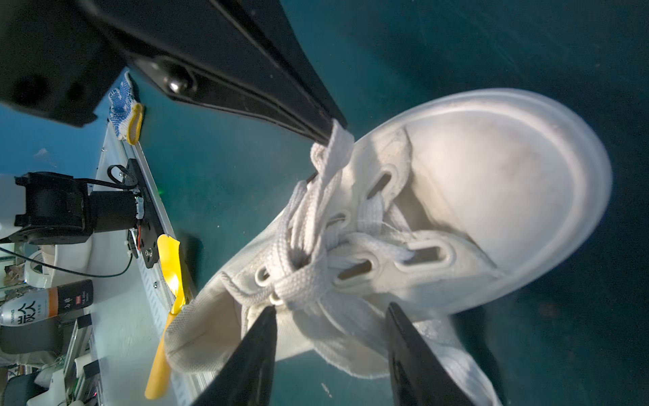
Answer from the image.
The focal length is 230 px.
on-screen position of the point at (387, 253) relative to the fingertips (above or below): Above.
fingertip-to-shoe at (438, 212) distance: 0.06 m.
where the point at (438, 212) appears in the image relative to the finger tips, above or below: Above.
